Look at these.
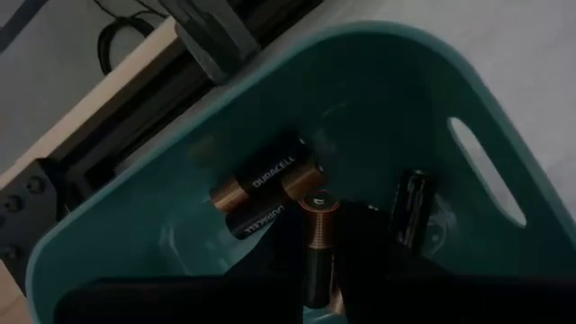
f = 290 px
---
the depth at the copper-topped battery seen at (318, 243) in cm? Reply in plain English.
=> Looking through the camera, the copper-topped battery seen at (318, 243) is about 9.6 cm away.
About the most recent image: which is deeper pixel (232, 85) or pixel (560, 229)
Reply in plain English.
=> Of pixel (232, 85) and pixel (560, 229), the one sitting further away is pixel (232, 85).
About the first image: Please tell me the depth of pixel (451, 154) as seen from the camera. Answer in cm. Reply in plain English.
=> The distance from the camera to pixel (451, 154) is 9.4 cm.
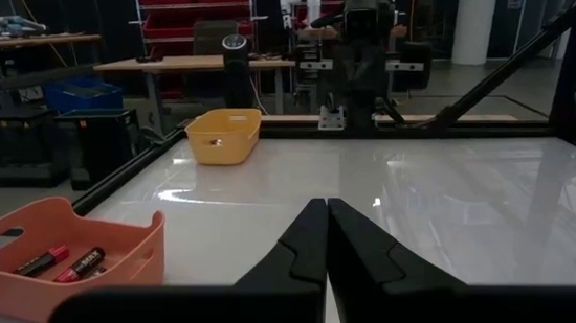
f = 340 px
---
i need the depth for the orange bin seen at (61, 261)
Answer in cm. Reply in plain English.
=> The orange bin seen at (61, 261) sits 33.5 cm from the camera.
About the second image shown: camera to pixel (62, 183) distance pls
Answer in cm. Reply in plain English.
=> The estimated depth of pixel (62, 183) from the camera is 249.6 cm.
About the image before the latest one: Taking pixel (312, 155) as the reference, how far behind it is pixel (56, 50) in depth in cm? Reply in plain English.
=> The camera's distance to pixel (56, 50) is greater than its distance to pixel (312, 155) by 88.0 cm.
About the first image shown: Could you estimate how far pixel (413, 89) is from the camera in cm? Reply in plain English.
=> The distance between the lens and pixel (413, 89) is 9.2 cm.
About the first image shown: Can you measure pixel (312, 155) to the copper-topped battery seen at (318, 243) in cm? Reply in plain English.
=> Measured in 3D, the distance from pixel (312, 155) to the copper-topped battery seen at (318, 243) is 3.9 cm.
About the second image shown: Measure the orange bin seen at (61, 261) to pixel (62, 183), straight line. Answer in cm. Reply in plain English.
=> Taking depth into account, the orange bin seen at (61, 261) and pixel (62, 183) are 259.5 cm apart.
